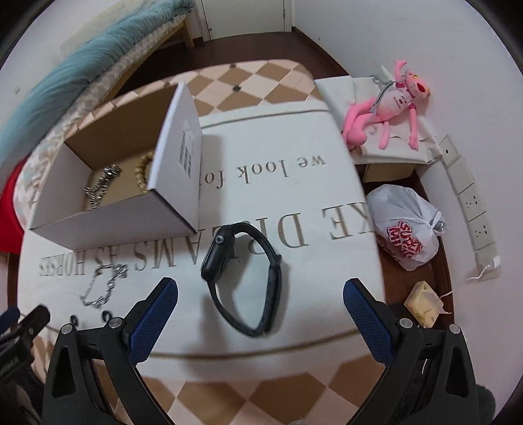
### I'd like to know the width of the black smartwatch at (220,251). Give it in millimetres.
53

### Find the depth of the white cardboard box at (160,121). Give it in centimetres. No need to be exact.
17

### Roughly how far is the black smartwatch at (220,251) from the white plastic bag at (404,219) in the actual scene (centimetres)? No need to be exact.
52

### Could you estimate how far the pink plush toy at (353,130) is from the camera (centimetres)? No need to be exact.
43

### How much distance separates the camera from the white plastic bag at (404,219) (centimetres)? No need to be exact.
44

